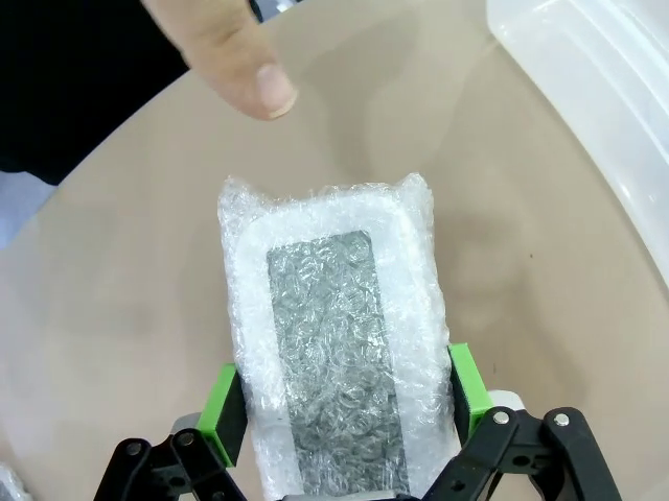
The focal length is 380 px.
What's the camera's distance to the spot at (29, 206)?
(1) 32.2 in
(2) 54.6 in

2

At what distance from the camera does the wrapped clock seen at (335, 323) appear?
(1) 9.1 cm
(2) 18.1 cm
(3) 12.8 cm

3

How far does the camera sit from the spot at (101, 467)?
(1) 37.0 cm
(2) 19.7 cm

2

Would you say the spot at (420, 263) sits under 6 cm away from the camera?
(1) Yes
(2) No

2

